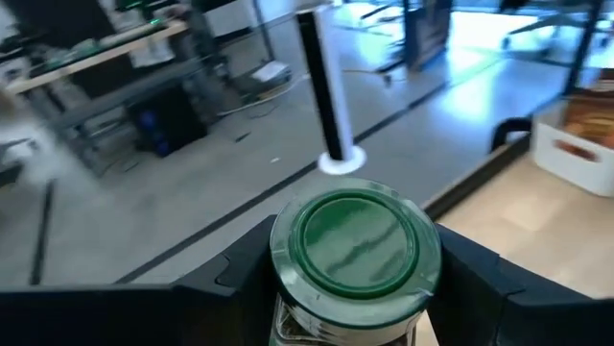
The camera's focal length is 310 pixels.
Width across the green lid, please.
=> I'd say 44 mm.
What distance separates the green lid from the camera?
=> Roughly 84 mm from the viewpoint.
